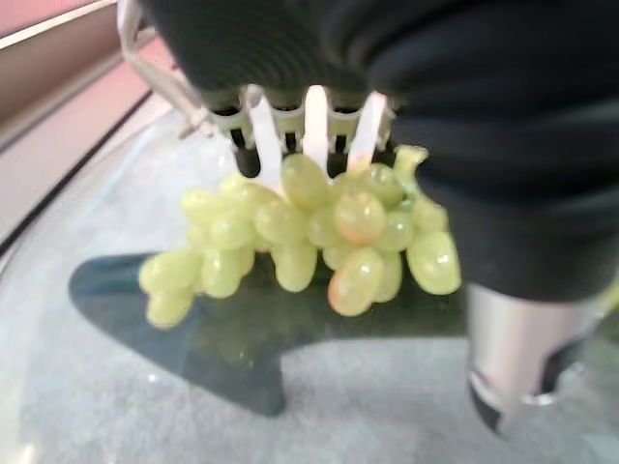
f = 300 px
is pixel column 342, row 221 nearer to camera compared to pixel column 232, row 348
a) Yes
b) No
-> a
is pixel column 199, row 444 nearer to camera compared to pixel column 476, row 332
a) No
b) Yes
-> a
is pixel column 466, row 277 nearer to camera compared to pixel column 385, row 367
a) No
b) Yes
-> b
